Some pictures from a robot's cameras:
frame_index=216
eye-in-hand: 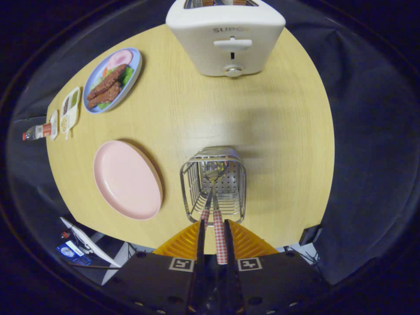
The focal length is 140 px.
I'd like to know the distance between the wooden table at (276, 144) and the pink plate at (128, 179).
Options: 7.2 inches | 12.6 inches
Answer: 12.6 inches
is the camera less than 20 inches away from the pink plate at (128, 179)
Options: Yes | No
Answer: Yes
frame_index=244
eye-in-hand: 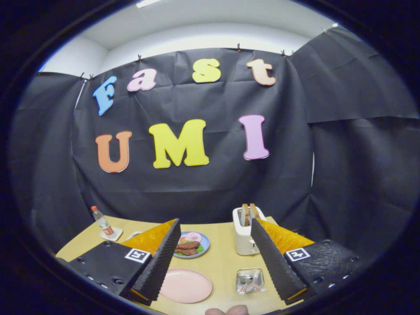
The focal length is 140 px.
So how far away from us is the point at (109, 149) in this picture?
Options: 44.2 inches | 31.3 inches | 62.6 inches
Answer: 31.3 inches
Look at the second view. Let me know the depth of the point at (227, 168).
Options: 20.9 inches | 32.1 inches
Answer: 32.1 inches
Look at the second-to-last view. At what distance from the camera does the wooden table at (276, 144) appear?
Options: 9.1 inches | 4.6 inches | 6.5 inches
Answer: 9.1 inches
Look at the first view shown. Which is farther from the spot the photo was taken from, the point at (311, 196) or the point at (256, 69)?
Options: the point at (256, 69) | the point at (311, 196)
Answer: the point at (311, 196)
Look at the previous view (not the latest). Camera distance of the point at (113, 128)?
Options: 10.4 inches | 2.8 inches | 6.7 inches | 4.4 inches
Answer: 10.4 inches
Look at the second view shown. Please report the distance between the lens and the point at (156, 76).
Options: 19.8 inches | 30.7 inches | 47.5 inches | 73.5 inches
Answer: 30.7 inches
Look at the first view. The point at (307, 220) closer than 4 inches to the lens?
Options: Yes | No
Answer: No
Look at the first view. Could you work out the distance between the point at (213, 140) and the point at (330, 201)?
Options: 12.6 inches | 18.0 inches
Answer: 12.6 inches
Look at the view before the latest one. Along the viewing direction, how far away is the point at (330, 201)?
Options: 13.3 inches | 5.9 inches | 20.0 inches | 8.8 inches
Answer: 8.8 inches
